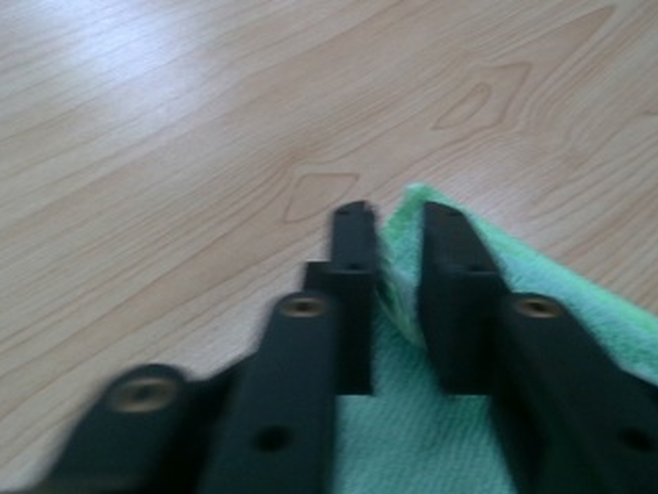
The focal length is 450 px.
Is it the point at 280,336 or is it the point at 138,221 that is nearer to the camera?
the point at 280,336

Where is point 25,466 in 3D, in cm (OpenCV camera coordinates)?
(-7.2, 5.3, 11.3)

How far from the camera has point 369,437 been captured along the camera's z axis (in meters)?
0.096

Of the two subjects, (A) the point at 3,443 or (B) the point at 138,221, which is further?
(B) the point at 138,221

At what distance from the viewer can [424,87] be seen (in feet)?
0.586

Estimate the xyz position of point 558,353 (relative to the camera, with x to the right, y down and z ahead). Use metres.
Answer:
(0.034, 0.016, 0.064)

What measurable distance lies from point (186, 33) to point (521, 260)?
0.532ft

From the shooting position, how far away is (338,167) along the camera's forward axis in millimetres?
158

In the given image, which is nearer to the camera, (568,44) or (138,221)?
(138,221)

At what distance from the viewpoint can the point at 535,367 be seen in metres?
0.062

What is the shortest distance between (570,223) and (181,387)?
136 millimetres

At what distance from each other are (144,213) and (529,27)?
0.185 m

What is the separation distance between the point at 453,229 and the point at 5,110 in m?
0.167

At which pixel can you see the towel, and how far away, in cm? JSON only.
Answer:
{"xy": [582, 299], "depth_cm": 11.8}

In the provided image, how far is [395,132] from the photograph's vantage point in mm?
167

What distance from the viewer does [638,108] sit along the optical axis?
175 millimetres

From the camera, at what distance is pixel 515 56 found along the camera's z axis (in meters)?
0.189

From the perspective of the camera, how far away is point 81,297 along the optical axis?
5.28 inches
